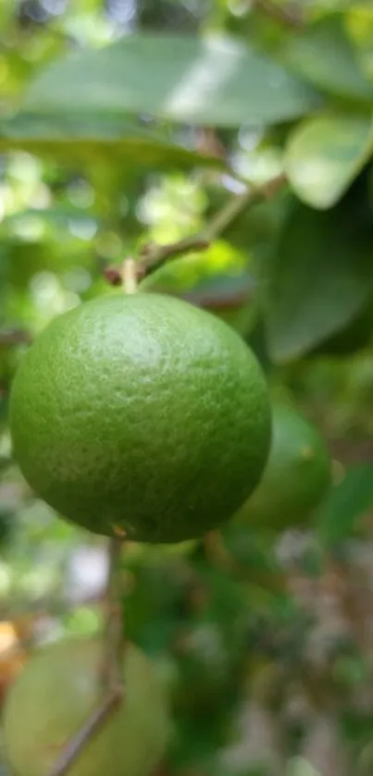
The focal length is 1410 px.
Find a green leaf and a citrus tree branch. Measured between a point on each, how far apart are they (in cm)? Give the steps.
Green leaf: at (175, 81), depth ≈ 38.2 cm
Citrus tree branch: at (201, 238), depth ≈ 33.6 cm
Gap across the image ≈ 4.8 cm
Depth gap = 38.2 - 33.6 = 4.6 cm
Straight-line distance = √(gap across the image² + depth gap²) = √(4.8² + 4.6²) = 6.6 cm
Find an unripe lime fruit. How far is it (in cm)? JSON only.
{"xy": [142, 418], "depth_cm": 27.9}
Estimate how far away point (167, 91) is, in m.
0.377
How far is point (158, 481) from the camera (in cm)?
28.0
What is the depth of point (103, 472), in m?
0.278
